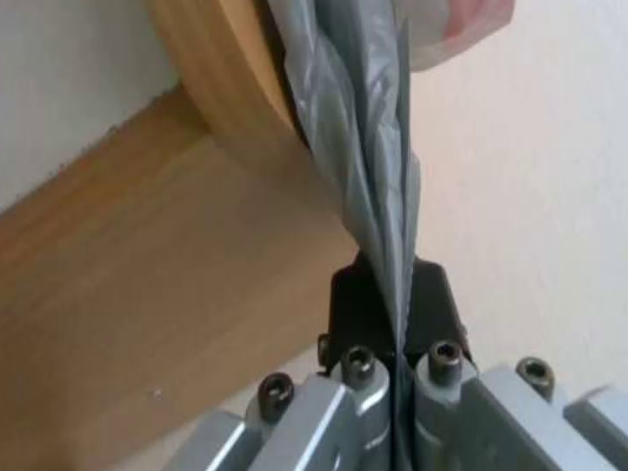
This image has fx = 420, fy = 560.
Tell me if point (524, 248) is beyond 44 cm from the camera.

nope

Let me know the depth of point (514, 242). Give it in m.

Somewhere near 0.353 m.

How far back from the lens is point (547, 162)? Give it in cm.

Around 35.2 cm.

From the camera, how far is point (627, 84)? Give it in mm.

Approximately 339 mm.

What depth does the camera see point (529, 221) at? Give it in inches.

Looks like 13.8 in.

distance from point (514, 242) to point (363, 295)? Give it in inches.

About 11.4 in, straight-line.

